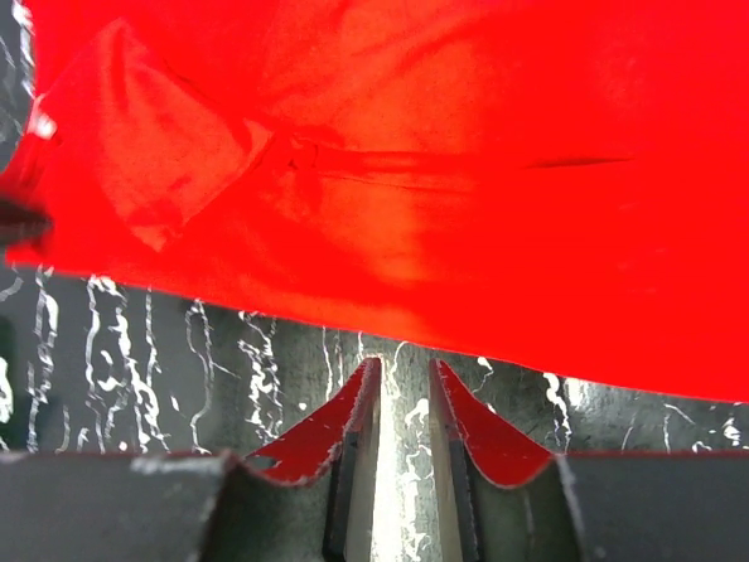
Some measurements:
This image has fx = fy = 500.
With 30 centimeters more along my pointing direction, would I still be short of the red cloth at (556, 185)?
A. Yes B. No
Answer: B.
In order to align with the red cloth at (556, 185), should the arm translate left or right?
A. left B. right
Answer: B.
